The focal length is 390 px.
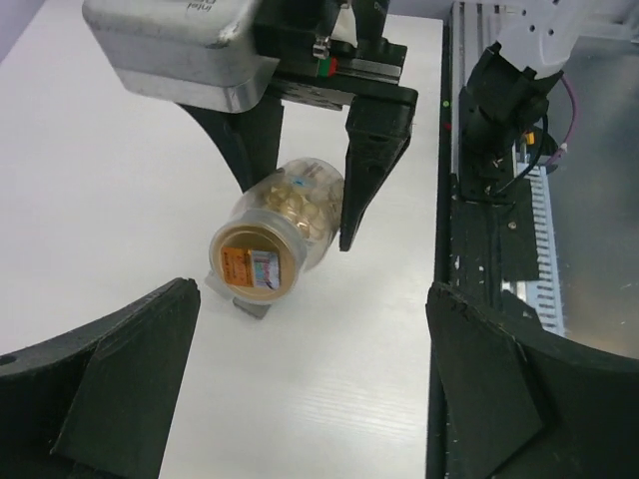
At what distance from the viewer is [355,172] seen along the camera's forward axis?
0.598ft

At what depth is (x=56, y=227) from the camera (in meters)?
0.49

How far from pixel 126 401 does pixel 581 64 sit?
767mm

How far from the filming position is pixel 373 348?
1.404 feet

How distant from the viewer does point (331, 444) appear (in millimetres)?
387

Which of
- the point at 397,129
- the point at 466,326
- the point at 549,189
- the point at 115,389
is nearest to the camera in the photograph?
the point at 115,389

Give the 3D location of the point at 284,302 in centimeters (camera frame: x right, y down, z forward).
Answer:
(-4.2, 7.0, 45.0)

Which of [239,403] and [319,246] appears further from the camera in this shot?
[239,403]

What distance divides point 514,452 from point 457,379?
3.3 cm

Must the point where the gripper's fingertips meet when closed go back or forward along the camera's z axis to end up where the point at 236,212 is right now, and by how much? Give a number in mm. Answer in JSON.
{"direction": "forward", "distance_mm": 38}

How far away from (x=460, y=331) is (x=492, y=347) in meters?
0.02

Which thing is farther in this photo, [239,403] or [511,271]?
[511,271]

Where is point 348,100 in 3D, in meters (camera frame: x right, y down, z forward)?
(0.011, -0.056, 0.156)

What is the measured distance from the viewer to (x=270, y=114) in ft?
0.71

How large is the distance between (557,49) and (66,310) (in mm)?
592

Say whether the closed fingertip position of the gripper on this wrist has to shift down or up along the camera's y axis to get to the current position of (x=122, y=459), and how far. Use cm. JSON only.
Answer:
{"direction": "down", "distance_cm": 3.3}

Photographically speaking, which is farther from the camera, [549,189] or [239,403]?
[549,189]

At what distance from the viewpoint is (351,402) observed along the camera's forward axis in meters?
0.40

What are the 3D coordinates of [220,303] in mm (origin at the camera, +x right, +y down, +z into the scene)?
(-115, 72, 450)

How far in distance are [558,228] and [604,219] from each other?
6.4cm

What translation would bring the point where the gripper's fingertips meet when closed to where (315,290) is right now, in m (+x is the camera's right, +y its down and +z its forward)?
(-0.003, 0.039, 0.308)

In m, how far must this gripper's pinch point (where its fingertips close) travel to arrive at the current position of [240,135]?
0.09

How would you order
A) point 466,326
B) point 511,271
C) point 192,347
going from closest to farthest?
point 466,326 < point 192,347 < point 511,271

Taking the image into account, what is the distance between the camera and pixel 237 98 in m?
0.10

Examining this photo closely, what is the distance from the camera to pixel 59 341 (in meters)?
0.09

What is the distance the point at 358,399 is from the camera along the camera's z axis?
15.95 inches

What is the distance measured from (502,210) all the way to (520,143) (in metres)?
0.12
